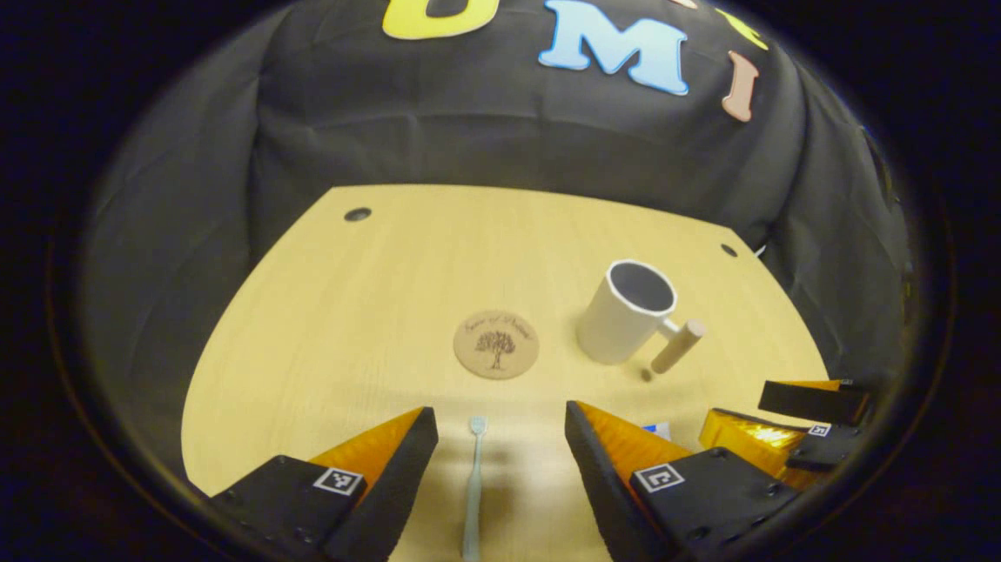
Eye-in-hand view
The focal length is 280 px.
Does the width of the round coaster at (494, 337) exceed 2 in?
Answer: yes
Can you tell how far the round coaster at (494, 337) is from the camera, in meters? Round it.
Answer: 0.31 m
